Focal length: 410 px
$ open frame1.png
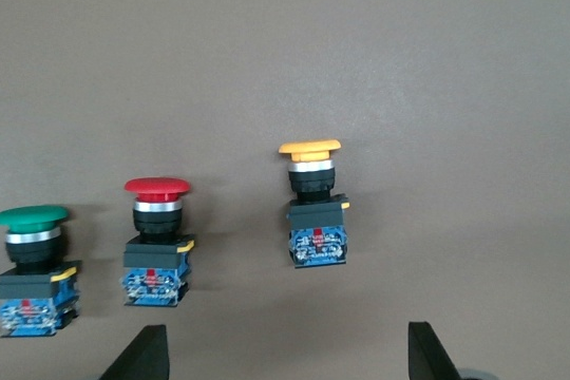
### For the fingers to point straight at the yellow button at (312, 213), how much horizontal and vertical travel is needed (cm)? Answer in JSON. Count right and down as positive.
{"right_cm": 1.1, "down_cm": -2.9}

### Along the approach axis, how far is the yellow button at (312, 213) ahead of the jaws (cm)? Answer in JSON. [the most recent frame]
{"value_cm": 9.5}

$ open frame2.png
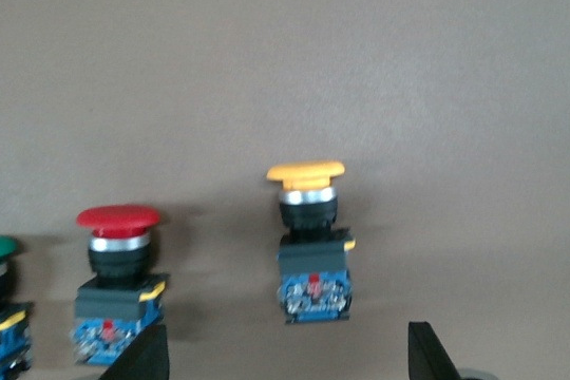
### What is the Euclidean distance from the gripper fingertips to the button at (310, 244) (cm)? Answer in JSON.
{"value_cm": 5.0}

